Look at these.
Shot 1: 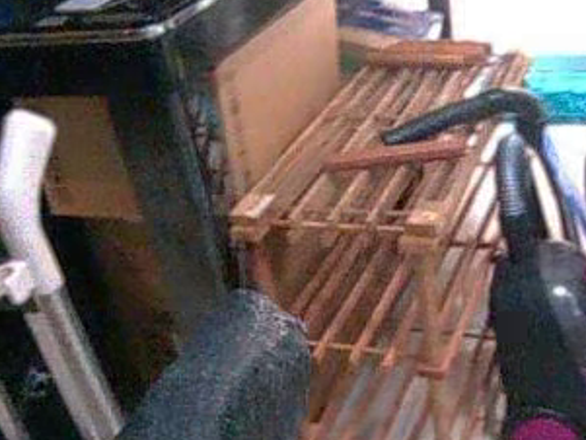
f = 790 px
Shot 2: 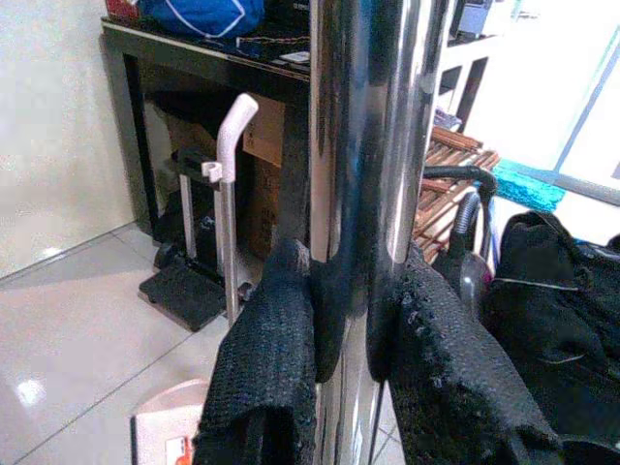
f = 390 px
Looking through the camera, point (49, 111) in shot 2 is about 1051 mm away.
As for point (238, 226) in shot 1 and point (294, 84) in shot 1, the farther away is point (294, 84) in shot 1.
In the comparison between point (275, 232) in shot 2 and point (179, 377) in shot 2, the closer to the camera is point (179, 377) in shot 2.
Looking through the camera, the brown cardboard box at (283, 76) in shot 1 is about 1053 mm away.
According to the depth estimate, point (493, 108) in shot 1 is 985 mm from the camera.
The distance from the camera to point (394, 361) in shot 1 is 919 mm.
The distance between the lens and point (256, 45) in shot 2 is 905 mm.
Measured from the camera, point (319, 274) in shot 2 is 74 mm away.
